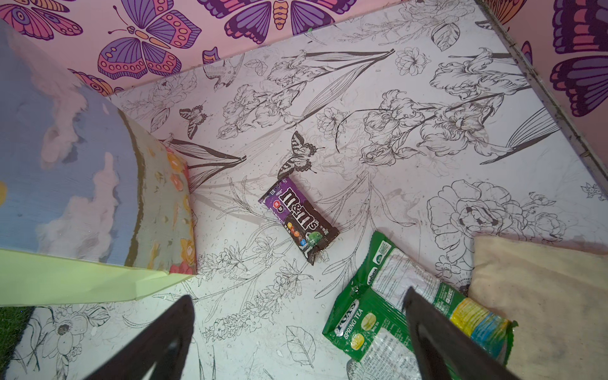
- Is the crinkly green-and-yellow packet right of the gripper or left of it?
- right
- Suppose you drive the end effector forward by 20 centimeters. Would you still come up short of the crinkly green-and-yellow packet? Reply YES or NO.
- NO
